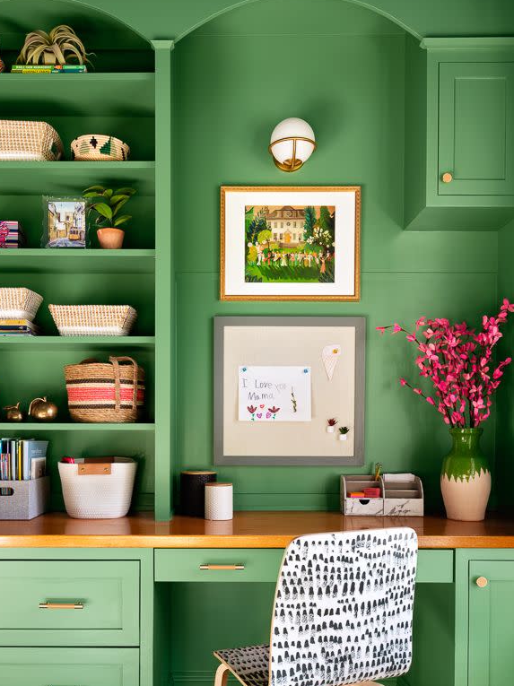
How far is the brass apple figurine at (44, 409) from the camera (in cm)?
232.8
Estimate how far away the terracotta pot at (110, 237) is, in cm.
224.6
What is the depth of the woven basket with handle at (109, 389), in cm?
225.8
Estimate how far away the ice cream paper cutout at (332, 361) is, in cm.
248.2
